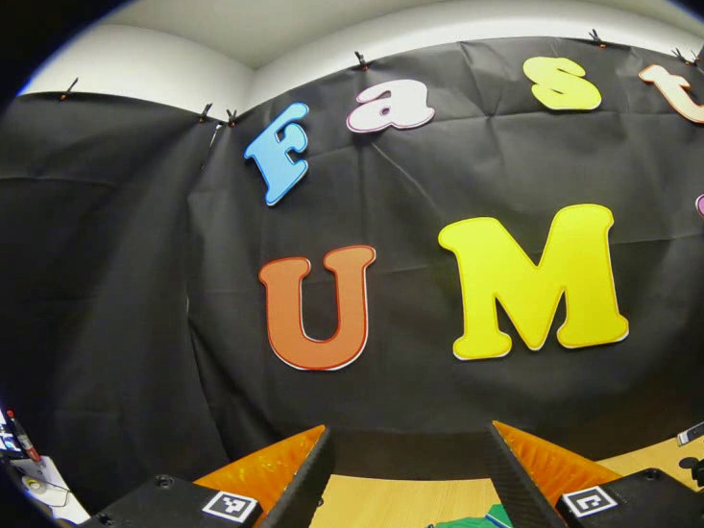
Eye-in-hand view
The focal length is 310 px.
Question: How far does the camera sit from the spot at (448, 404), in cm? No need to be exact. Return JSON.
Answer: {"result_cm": 49}

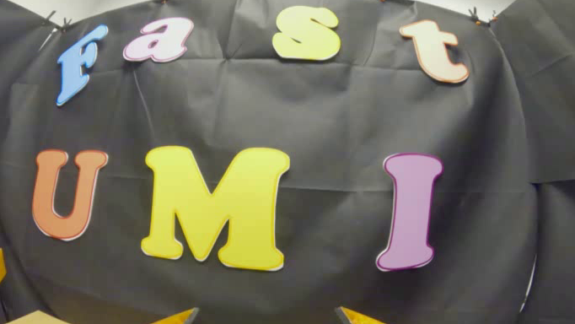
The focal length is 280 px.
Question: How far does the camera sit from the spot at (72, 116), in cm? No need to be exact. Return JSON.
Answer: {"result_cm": 62}

